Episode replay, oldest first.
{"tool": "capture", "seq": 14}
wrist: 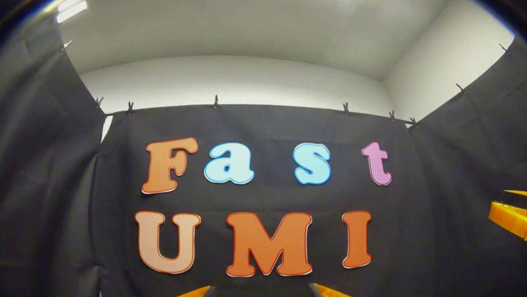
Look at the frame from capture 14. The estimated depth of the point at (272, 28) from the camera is 187.8 centimetres.
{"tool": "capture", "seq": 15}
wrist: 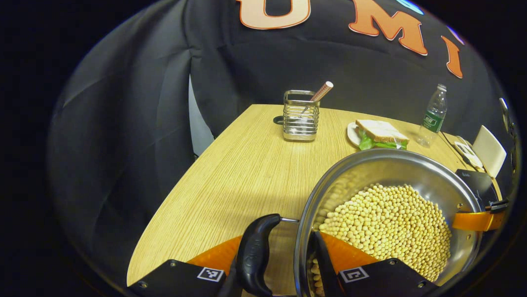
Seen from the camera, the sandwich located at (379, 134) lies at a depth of 22.0 centimetres.
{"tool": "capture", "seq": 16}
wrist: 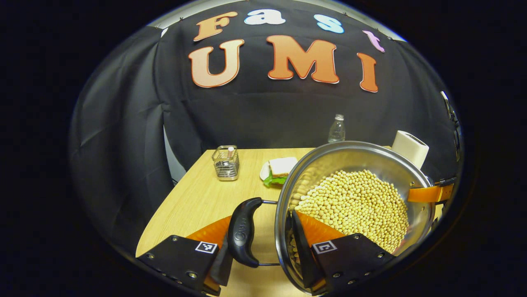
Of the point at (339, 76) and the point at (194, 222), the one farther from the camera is the point at (339, 76).
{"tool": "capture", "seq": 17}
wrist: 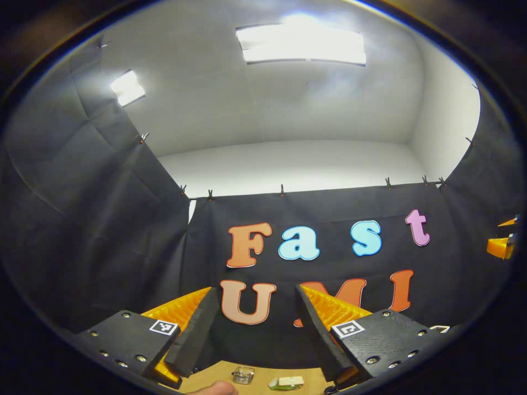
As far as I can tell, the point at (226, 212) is 108.5 centimetres from the camera.
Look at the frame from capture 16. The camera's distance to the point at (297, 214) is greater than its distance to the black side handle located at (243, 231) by 3.1 centimetres.
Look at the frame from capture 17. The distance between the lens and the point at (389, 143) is 185.5 centimetres.
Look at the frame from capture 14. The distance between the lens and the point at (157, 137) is 90.4 centimetres.
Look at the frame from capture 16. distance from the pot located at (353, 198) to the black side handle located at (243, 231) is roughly 15.9 centimetres
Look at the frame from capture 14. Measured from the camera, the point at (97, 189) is 65.6 centimetres away.
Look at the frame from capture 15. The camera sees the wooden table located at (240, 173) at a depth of 23.9 centimetres.
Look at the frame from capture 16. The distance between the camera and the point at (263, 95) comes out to 44.4 centimetres.
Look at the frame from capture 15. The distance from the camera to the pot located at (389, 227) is 11.1 centimetres.
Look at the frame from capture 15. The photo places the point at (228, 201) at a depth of 18.9 centimetres.
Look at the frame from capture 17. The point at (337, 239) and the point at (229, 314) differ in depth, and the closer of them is the point at (229, 314).
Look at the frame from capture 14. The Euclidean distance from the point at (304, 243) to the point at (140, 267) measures 68.7 centimetres.
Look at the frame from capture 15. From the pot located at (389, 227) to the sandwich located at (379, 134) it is 18.1 centimetres.
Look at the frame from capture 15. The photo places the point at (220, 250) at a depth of 9.0 centimetres.
